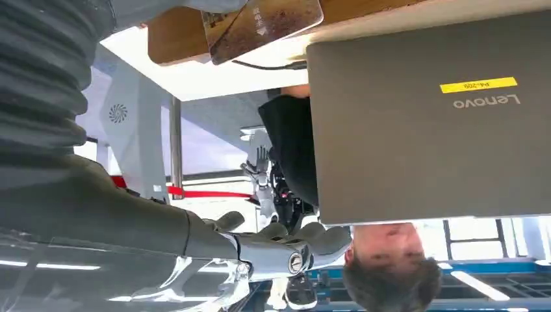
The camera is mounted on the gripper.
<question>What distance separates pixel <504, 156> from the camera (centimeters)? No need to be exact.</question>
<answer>25 cm</answer>
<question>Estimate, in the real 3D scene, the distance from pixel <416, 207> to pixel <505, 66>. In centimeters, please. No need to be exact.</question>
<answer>19 cm</answer>
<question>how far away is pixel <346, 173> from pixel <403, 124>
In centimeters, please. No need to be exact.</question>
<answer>8 cm</answer>
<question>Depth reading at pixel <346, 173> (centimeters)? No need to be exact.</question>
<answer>27 cm</answer>
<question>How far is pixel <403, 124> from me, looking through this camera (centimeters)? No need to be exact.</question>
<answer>29 cm</answer>
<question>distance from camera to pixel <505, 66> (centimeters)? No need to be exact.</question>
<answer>29 cm</answer>
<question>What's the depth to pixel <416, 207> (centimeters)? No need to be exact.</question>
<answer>24 cm</answer>
